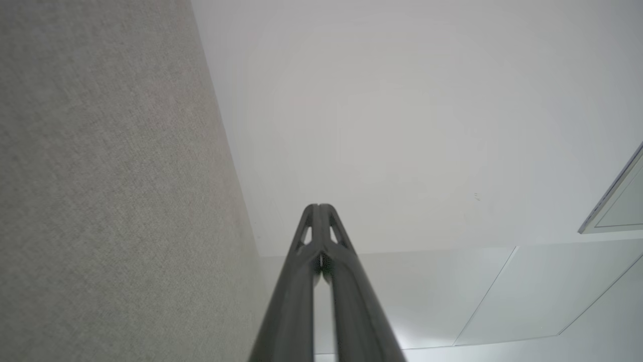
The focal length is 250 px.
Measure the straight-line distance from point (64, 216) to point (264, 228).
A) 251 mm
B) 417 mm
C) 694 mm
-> C
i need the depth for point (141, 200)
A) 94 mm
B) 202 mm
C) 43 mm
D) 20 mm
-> B
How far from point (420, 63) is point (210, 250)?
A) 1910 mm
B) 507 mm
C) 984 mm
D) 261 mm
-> B
